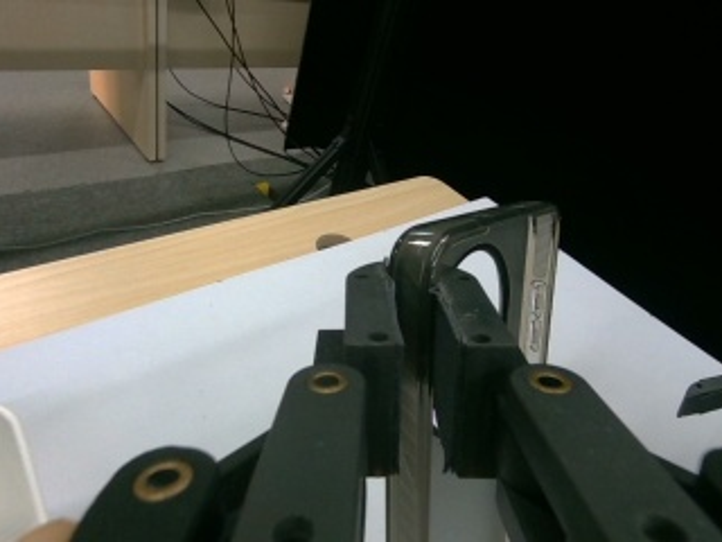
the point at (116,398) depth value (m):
0.32
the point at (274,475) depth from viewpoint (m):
0.05
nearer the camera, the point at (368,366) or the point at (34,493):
point at (368,366)
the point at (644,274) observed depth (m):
1.00
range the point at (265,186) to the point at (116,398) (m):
1.48
